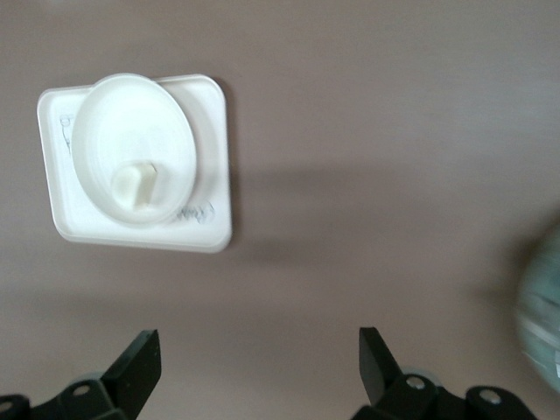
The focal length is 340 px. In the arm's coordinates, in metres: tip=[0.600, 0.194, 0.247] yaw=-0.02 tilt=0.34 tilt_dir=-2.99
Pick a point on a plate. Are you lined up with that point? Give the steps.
Plate: pixel (131, 131)
Where the gripper would land: (342, 226)
Error right in the picture: about -0.287 m
Error up in the picture: about 0.118 m
Picture right, in the arm's axes = (cos(yaw), sin(yaw)) = (cos(-0.02), sin(-0.02)) = (1.000, -0.020)
Picture up, in the arm's axes = (-sin(yaw), cos(yaw)) = (0.020, 1.000)
Move = error right * picture right + error up * picture up = -0.287 * (1.000, -0.020) + 0.118 * (0.020, 1.000) = (-0.285, 0.124) m
Goal = tip + move = (0.600, 0.194) + (-0.285, 0.124) = (0.315, 0.318) m
Distance to move = sqrt((-0.285)^2 + 0.124^2) = 0.311 m
Lined up (within 0.02 m)? 0.311 >= 0.02, so no
